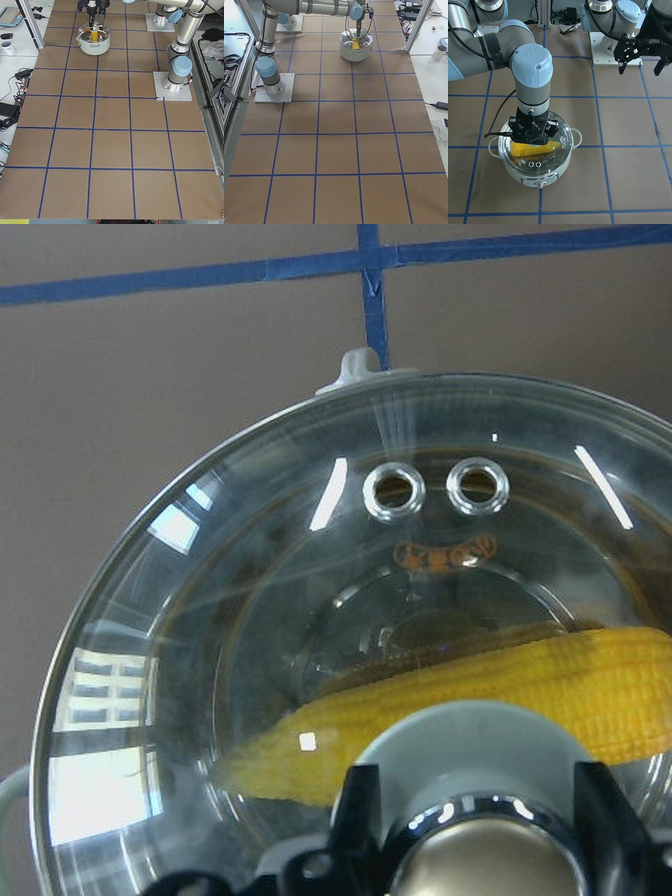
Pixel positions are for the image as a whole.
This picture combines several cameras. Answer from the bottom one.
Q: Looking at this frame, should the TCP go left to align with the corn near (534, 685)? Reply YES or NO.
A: NO
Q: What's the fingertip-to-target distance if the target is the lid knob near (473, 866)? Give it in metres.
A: The lid knob near (473, 866) sits 0.033 m from the gripper's fingertips.
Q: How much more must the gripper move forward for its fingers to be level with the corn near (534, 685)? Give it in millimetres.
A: Only counting the approach direction, the corn near (534, 685) is forward of the fingertip plane by 71 mm.
